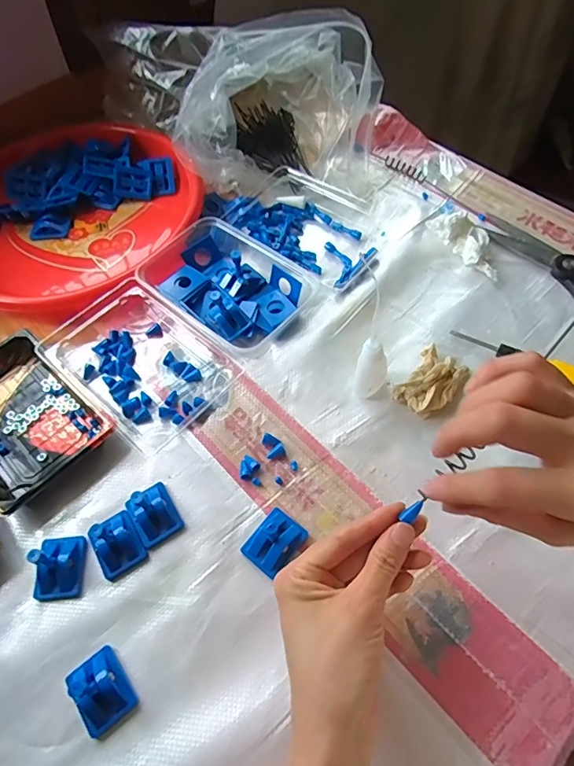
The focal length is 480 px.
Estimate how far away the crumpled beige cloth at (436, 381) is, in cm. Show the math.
Opposite edges: (451, 357), (412, 412)
Actual span ≈ 5.9 cm
Span in the image = √((451 - 412)² + (412 - 357)²) = 67 px
Distance from the camera = focal length · actual span / span in the image = 480 · 5.9 / 67 = 42.3 cm
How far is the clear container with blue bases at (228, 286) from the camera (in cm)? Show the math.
Opposite edges: (173, 241), (289, 327)
Actual span ≈ 14.6 cm
Span in the image = √((289 - 173)² + (327 - 241)²) = 144 px
Distance from the camera = focal length · actual span / span in the image = 480 · 14.6 / 144 = 48.7 cm
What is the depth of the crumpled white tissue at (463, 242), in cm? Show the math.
Opposite edges: (433, 219), (497, 279)
Actual span ≈ 9.0 cm
Span in the image = √((497 - 433)² + (279 - 219)²) = 88 px
Distance from the camera = focal length · actual span / span in the image = 480 · 9.0 / 88 = 49.1 cm
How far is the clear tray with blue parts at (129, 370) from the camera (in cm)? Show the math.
Opposite edges: (75, 316), (202, 434)
Actual span ≈ 16.3 cm
Span in the image = √((202 - 75)² + (434 - 316)²) = 173 px
Distance from the camera = focal length · actual span / span in the image = 480 · 16.3 / 173 = 45.2 cm
